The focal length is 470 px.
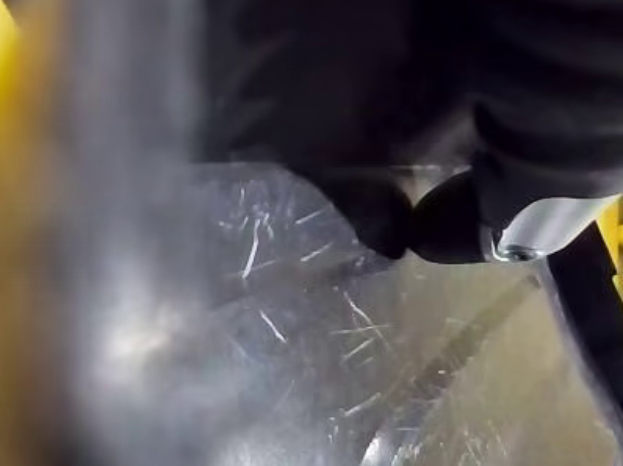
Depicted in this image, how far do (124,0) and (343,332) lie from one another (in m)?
0.068

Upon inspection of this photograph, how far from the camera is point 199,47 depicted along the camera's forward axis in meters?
0.070

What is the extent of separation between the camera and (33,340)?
70 millimetres

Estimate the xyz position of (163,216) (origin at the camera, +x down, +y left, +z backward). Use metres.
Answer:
(-0.003, 0.025, -0.080)

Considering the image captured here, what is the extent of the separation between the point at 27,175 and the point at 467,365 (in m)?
0.100

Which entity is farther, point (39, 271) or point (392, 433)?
point (392, 433)

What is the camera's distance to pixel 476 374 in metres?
0.115

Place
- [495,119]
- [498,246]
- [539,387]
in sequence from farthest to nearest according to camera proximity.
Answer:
[539,387], [498,246], [495,119]

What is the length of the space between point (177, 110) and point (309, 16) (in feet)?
0.079

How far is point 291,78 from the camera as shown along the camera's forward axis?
0.074 m

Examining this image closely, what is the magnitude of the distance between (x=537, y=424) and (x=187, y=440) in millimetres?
95

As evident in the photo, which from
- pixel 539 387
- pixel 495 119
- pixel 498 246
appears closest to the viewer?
pixel 495 119

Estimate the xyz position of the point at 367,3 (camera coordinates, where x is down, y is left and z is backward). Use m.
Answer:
(-0.029, -0.007, -0.066)

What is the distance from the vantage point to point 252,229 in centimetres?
8.9

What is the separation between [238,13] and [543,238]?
61 millimetres

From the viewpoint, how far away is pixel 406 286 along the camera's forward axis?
0.354 ft

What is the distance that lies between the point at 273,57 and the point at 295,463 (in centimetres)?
6.9

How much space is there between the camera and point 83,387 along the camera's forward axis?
69 millimetres

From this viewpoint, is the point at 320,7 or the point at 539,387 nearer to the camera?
the point at 320,7

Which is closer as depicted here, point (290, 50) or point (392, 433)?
point (290, 50)

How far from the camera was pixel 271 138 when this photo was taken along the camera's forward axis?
8.2 centimetres

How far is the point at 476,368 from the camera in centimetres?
11.5

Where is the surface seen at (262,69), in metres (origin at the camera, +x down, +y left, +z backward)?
(-0.024, 0.007, -0.073)
